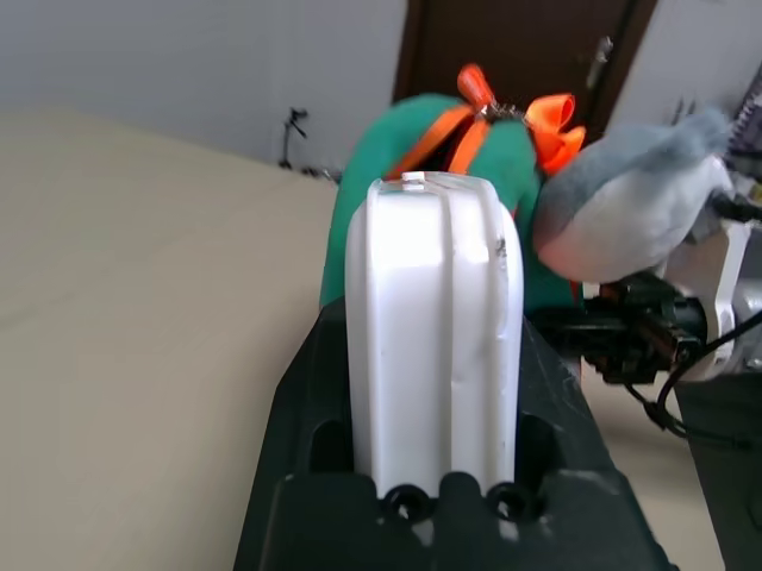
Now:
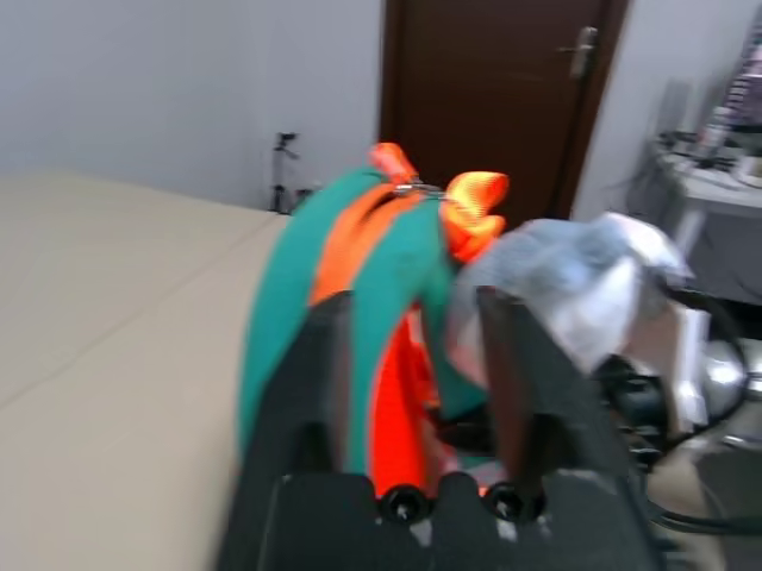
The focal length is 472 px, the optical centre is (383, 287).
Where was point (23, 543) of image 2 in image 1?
[82, 411]
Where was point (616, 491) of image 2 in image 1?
on the gripper
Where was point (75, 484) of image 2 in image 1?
[126, 371]
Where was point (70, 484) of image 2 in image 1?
[121, 371]
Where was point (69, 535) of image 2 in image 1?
[124, 412]
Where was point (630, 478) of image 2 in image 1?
on the gripper
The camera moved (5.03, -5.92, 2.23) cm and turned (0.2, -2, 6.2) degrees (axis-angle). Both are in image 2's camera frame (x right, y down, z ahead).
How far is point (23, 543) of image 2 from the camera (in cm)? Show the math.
Same point in image 1: (82, 411)
Lens distortion: small
Corrected for the turn = (82, 411) rotated by (-0.2, 2, -6.2) degrees = (119, 440)
Shift in y = 440 - 543 = -103 px
Pixels from centre = 440 - 287 = 153 px
Depth = (focal length * move down - pixels from centre * move ahead) / shift = (472 * (-5.92) - 153 * 2.23) / (-103) = (-2794.24 - 341.19) / (-103) = -3135.43 / (-103) = 30.4 cm
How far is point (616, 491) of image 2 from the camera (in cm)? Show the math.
Same point in image 1: it moves with the camera, so can't triangulate
Estimated depth: about 6.3 cm
